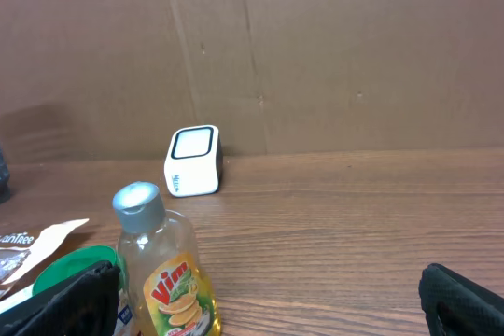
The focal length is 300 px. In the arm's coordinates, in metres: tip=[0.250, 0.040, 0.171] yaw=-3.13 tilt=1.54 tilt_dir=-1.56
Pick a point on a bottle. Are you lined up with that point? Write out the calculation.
Bottle: pixel (168, 288)
Going straight down, the gripper lands: below the image
Error right in the image ≈ -0.094 m
Error up in the image ≈ 0.092 m
Image right, in the arm's axes = (cos(yaw), sin(yaw)) = (cos(-3.13), sin(-3.13)) = (-1.000, -0.012)
Image up, in the arm's axes = (-sin(yaw), cos(yaw)) = (0.012, -1.000)
Move = error right * image right + error up * image up = -0.094 * (-1.000, -0.012) + 0.092 * (0.012, -1.000) = (0.095, -0.091) m
Target = tip + move = (0.250, 0.040) + (0.095, -0.091) = (0.345, -0.051) m
Length of the move = sqrt(0.095^2 + (-0.091)^2) = 0.132 m
Lined up (within 0.02 m)? 0.132 >= 0.02, so no
